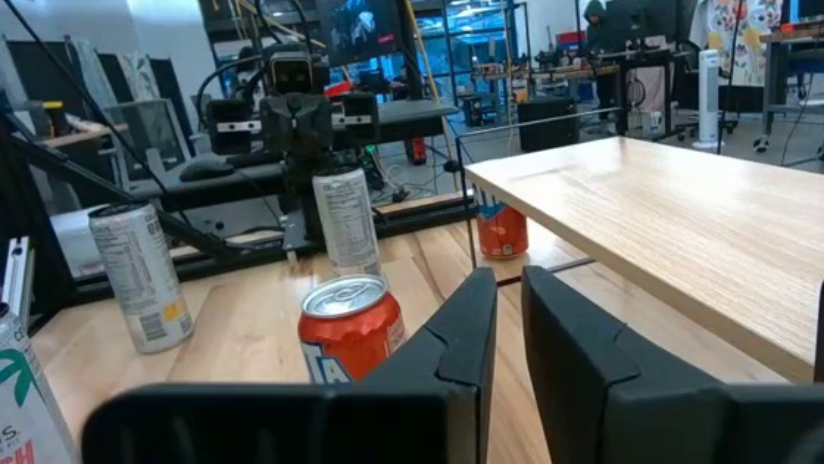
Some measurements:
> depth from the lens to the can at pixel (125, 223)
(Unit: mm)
Maybe 464 mm.
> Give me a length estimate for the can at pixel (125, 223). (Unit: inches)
around 6.3 in
